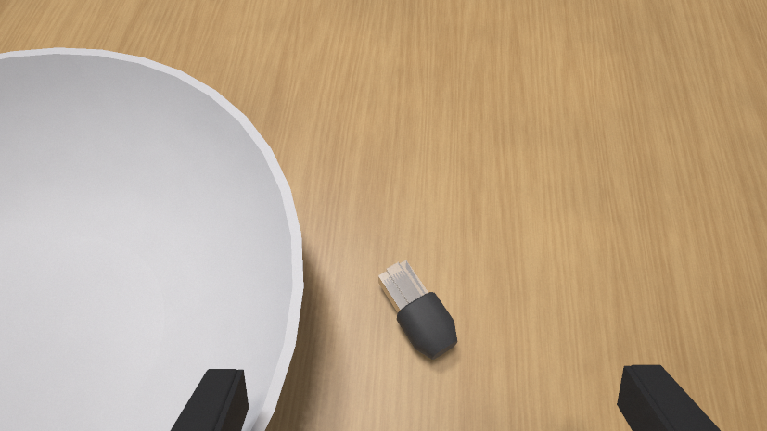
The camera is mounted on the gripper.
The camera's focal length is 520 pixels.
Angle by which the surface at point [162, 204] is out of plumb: 59°
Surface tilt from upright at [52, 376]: 90°
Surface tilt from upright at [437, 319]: 87°
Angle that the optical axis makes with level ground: 62°
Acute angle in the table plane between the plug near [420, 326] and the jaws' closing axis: 59°
